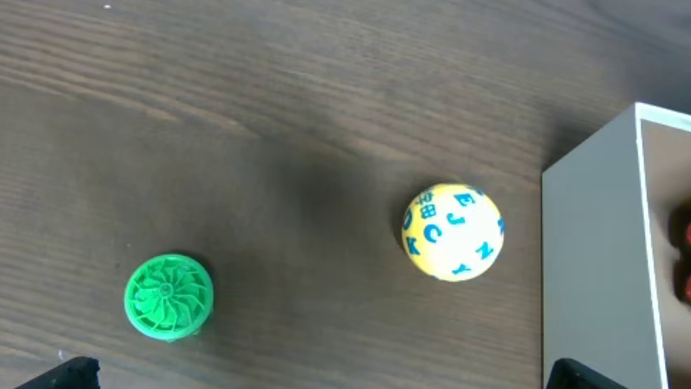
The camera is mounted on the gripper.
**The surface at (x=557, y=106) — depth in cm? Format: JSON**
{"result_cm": 43.2}

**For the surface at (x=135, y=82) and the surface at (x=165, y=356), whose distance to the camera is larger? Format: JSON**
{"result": "surface at (x=135, y=82)"}

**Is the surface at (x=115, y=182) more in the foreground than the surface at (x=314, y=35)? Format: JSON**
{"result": true}

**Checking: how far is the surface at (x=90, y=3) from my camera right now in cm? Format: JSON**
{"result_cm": 37.3}

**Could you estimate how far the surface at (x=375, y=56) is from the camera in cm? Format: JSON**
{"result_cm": 41.1}

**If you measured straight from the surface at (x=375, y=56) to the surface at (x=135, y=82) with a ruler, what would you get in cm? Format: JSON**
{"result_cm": 19.9}

